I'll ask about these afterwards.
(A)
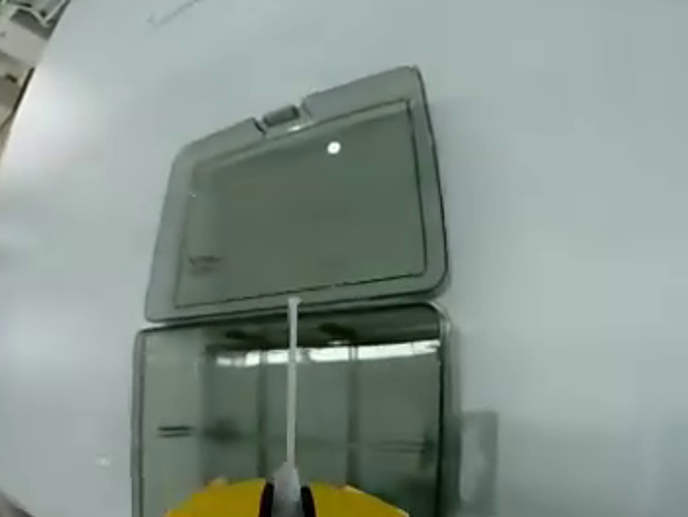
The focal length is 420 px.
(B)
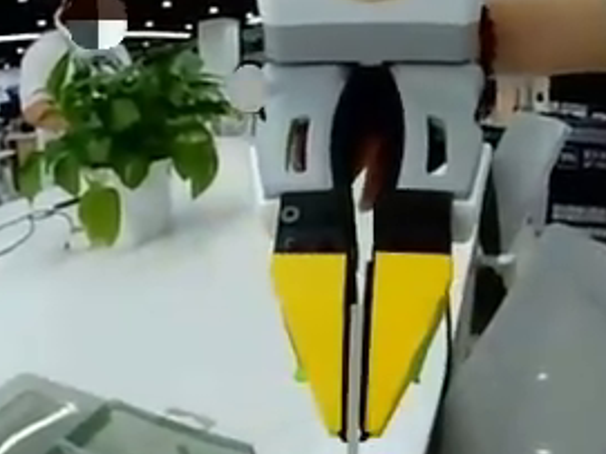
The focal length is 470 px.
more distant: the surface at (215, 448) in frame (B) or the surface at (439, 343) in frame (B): the surface at (439, 343) in frame (B)
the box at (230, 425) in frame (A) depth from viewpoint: 21.4 cm
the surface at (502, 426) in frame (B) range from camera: 24.1 cm
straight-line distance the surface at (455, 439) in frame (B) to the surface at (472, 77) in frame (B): 23.9 cm
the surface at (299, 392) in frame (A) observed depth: 20.1 cm
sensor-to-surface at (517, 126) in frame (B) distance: 136.3 cm
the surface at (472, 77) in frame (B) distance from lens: 15.6 cm
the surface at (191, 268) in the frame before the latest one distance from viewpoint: 21.9 cm
